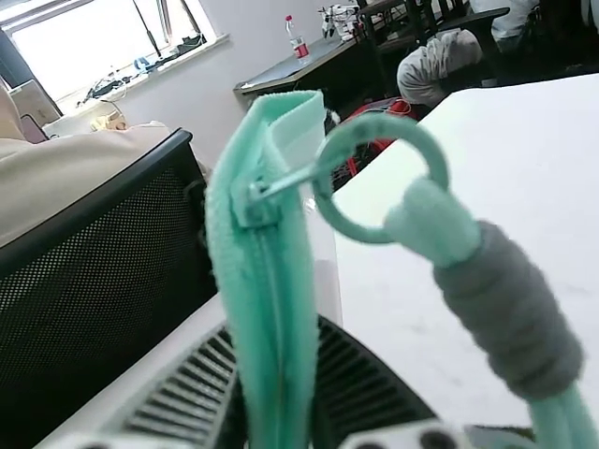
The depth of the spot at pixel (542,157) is 41.5 cm.
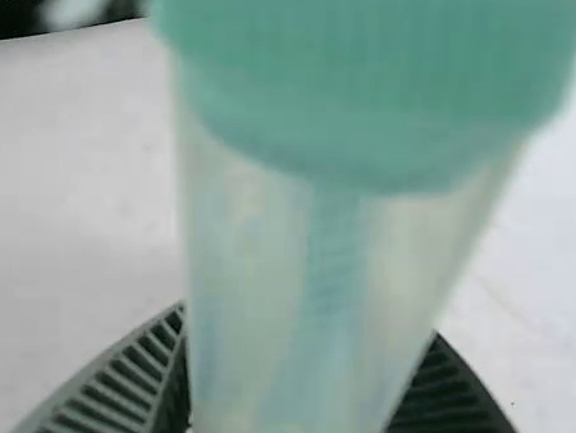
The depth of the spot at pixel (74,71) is 38.0 cm.
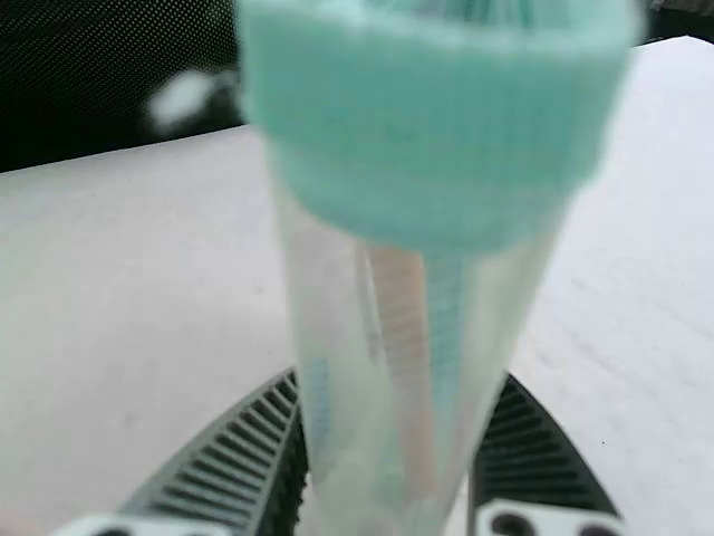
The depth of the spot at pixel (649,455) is 22.9 cm.
